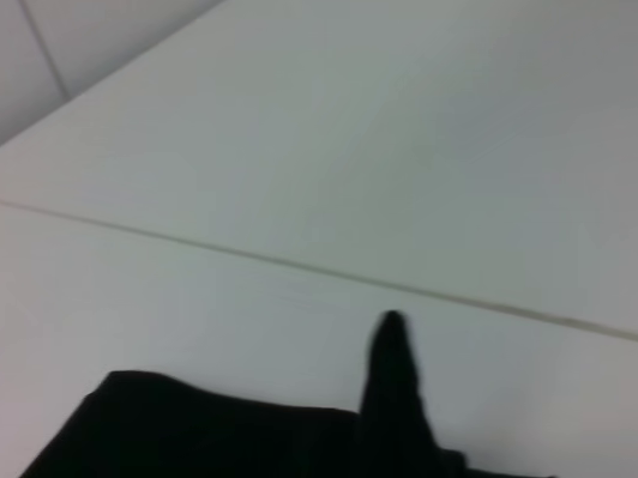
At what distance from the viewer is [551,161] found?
470 millimetres

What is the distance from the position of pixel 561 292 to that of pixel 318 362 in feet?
0.42

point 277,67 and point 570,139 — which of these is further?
point 277,67

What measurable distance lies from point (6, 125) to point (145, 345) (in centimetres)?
45.3

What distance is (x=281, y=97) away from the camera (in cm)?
65.9

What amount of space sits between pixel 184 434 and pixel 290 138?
12.04 inches

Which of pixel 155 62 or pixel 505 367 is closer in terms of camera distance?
pixel 505 367

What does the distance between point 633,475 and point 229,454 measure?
16.6 centimetres

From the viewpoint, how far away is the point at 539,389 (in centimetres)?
32.6

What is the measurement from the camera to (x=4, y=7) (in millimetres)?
733

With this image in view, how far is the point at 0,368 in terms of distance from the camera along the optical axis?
0.44m

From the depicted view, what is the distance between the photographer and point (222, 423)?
341 mm

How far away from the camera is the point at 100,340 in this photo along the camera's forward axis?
434 mm

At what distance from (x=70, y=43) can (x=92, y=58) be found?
0.03 metres

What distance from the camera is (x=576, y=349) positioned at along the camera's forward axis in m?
0.34

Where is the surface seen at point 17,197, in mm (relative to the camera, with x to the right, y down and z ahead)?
(-258, -36, 627)

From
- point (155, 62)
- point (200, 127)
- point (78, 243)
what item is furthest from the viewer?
point (155, 62)

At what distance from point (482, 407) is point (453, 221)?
0.15 metres

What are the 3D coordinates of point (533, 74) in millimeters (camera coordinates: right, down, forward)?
(168, -129, 573)

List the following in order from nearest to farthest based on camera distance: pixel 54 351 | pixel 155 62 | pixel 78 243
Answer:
pixel 54 351
pixel 78 243
pixel 155 62

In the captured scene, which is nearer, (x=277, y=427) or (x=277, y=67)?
(x=277, y=427)

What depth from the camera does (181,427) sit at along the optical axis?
1.126ft

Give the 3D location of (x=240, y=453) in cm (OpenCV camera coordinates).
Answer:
(-3.5, 9.5, 32.4)
